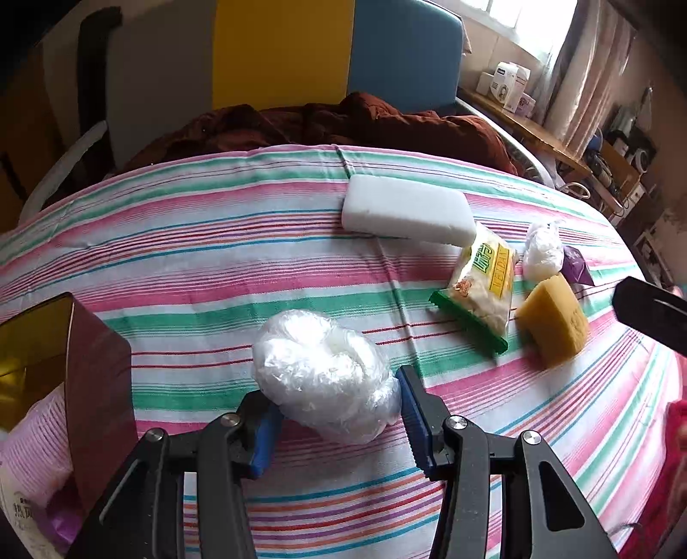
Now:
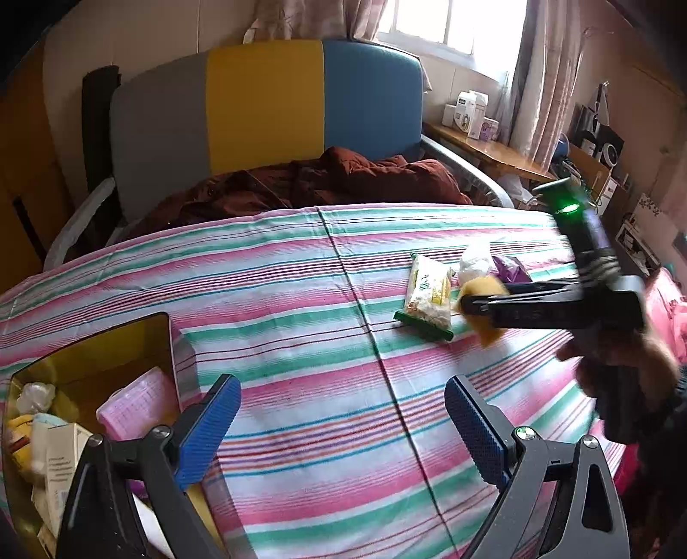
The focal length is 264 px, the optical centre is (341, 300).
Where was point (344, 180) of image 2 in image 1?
[366, 129]
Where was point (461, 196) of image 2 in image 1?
[509, 163]
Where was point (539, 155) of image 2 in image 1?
[573, 143]
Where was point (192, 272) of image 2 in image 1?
[149, 222]
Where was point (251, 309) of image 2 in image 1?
[218, 283]
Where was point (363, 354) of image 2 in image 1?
hidden
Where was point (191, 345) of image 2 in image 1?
[125, 339]
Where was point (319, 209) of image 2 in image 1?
[338, 147]
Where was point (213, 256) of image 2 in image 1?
[180, 201]
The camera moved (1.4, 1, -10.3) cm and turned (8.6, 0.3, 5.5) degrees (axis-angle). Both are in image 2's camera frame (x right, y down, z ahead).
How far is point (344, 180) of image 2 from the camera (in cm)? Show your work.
Match in image 1: (366, 129)
Lens distortion: too large to triangulate
Estimated depth ≈ 58.9 cm
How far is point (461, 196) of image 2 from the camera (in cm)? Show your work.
Match in image 1: (509, 163)
Lens distortion: too large to triangulate
Estimated depth ≈ 47.0 cm
